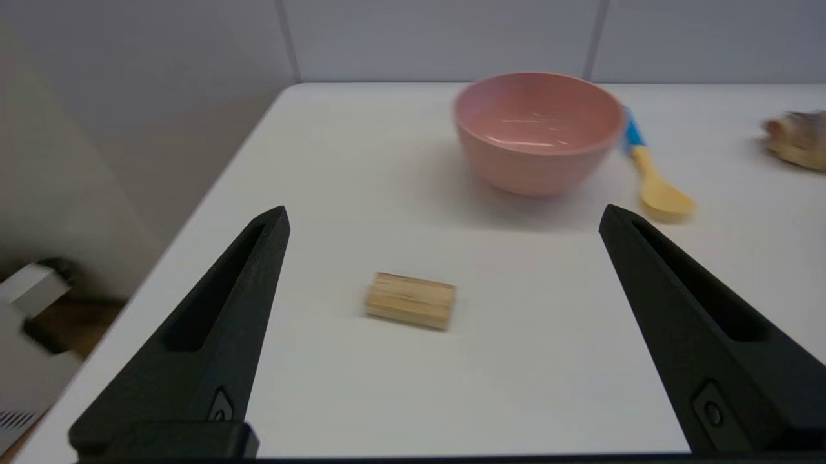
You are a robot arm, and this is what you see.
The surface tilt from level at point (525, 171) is 73 degrees.
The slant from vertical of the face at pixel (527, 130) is 51 degrees.
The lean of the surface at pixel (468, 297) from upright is 90 degrees.
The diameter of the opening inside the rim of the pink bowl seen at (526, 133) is 14.3 cm.
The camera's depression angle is 43 degrees.
